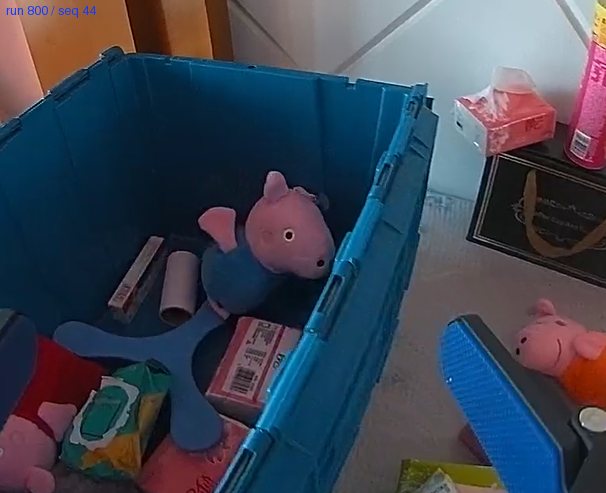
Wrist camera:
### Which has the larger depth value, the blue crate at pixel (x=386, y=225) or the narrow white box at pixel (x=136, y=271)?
narrow white box

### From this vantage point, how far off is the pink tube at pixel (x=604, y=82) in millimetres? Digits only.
474

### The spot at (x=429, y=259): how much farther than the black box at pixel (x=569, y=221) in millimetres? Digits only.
106

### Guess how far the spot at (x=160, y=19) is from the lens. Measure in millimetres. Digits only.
696

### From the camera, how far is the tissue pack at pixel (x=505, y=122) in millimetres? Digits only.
555

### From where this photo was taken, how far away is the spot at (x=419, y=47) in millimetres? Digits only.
673

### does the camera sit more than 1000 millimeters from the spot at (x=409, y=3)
no

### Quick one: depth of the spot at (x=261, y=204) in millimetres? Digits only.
543

